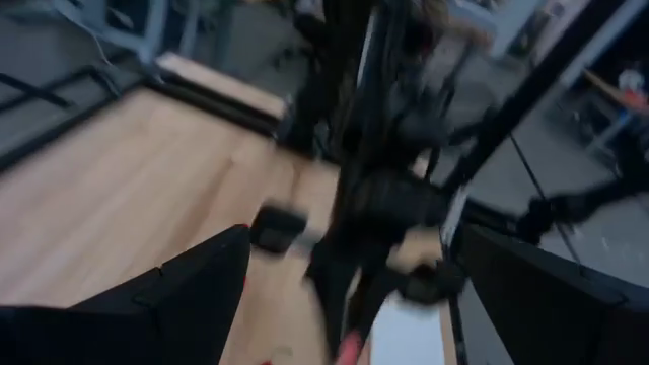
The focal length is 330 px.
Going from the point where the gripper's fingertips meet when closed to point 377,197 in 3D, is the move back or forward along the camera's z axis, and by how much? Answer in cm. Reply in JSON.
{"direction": "forward", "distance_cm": 14.1}

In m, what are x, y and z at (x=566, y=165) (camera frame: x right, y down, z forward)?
(2.862, -0.234, 3.882)

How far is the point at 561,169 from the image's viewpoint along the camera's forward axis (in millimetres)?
3738

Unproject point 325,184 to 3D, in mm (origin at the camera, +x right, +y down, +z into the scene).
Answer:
(-4, -3, 717)

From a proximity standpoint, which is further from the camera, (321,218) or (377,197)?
(321,218)

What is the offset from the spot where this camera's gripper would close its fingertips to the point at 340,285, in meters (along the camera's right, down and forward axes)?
(0.001, 0.060, 0.149)

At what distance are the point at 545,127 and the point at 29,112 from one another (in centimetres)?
562.5

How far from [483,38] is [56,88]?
2726mm

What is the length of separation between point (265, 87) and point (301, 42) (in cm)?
119.7

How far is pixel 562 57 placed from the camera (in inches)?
21.90

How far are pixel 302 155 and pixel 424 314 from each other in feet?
1.373

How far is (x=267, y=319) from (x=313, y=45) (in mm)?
2928

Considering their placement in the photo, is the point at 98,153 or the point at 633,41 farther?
the point at 633,41

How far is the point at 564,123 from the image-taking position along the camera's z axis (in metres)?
4.844

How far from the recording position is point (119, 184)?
1.707 ft

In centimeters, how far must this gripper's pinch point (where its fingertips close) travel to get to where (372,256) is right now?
17.0

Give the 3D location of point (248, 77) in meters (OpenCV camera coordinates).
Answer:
(-0.631, -0.875, 2.658)

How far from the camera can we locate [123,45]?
1522 mm

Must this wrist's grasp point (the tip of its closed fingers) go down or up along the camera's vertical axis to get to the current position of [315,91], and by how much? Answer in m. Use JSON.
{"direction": "up", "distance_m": 0.204}

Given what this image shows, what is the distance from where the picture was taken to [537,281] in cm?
7.3

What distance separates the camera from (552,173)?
3.528 m

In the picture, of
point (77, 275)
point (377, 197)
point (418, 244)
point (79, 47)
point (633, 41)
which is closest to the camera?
point (377, 197)

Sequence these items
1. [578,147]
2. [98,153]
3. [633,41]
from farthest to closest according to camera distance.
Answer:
1. [578,147]
2. [633,41]
3. [98,153]

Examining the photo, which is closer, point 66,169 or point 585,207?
point 66,169

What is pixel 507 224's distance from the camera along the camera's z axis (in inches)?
33.05

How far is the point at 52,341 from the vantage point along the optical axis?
0.128 ft

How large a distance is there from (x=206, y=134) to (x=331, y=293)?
0.541 m
